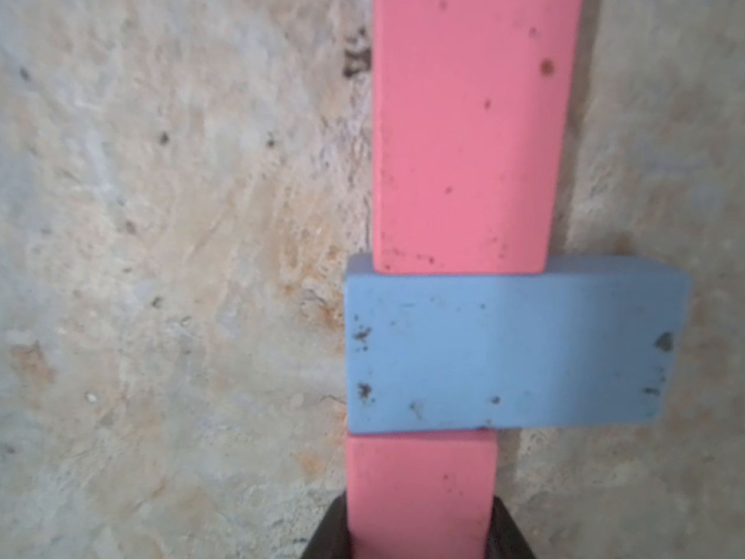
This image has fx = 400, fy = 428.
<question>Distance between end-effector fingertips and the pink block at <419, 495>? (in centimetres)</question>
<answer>Around 2.2 centimetres to the pink block at <419, 495>.</answer>
